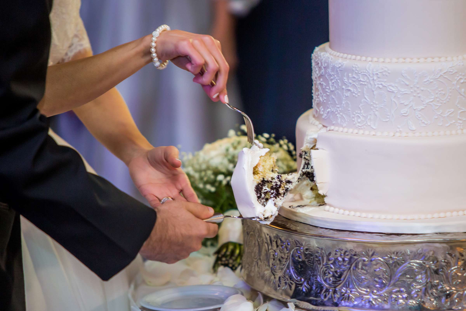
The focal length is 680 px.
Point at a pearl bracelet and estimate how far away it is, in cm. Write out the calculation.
Location: (153, 47)
Endpoints: (157, 68), (159, 26)
Size in pixels = √((159 - 157)² + (68 - 26)²) = 42 px
Real size ≈ 6.3 cm
Depth = focal length × real size / size in pixels = 680 × 6.3 / 42 = 102.0 cm
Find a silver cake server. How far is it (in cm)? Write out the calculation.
Location: (222, 217)
Endpoints: (203, 219), (262, 219)
Size in pixels = 262 - 203 = 59 px
Real size ≈ 8.6 cm
Depth = focal length × real size / size in pixels = 680 × 8.6 / 59 = 99.1 cm
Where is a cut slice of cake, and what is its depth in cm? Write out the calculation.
Location: (260, 183)
Endpoints: (255, 141), (265, 220)
Size in pixels = √((265 - 255)² + (220 - 141)²) = 80 px
Real size ≈ 11.9 cm
Depth = focal length × real size / size in pixels = 680 × 11.9 / 80 = 101.2 cm
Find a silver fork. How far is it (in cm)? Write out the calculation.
Location: (244, 115)
Endpoints: (203, 65), (254, 143)
Size in pixels = √((254 - 203)² + (143 - 65)²) = 93 px
Real size ≈ 14.1 cm
Depth = focal length × real size / size in pixels = 680 × 14.1 / 93 = 103.1 cm
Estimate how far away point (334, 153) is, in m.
1.040
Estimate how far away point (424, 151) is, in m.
0.987
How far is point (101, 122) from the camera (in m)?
1.179
